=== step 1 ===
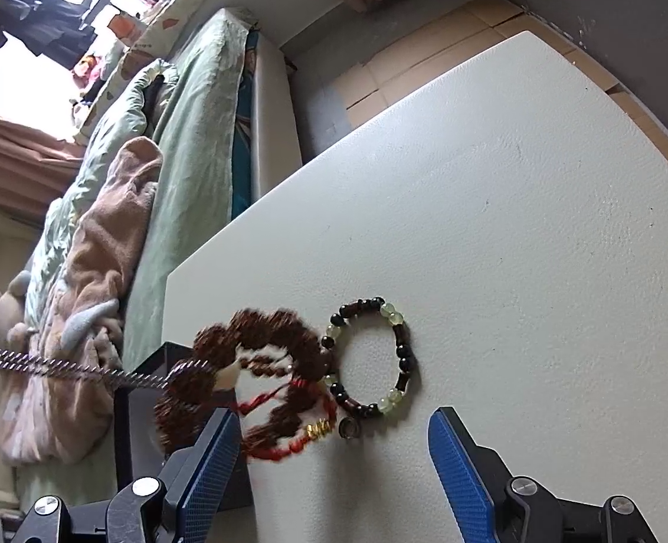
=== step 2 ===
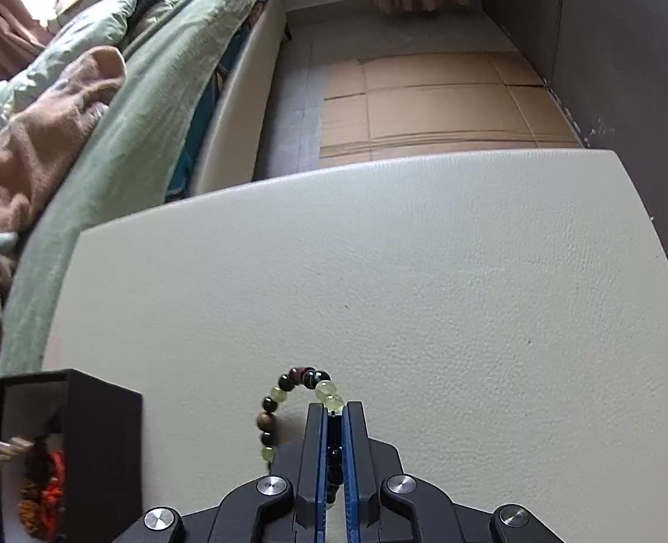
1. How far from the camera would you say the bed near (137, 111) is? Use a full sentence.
Seen from the camera, the bed near (137, 111) lies at a depth of 40.1 cm.
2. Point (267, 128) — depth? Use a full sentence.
The distance from the camera to point (267, 128) is 100.9 cm.
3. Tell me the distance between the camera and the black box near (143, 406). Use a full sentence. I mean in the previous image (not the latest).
The range from the camera to the black box near (143, 406) is 27.7 cm.
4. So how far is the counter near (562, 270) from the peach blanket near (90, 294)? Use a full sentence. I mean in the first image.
In the real scene, the counter near (562, 270) and the peach blanket near (90, 294) are separated by 57.0 cm, point to point.
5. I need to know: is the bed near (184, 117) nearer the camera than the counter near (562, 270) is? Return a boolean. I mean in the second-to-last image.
False
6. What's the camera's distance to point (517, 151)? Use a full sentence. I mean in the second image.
The picture puts point (517, 151) at a depth of 20.6 cm.
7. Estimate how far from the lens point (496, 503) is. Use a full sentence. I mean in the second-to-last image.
From where the picture was taken, point (496, 503) is about 6.4 cm away.
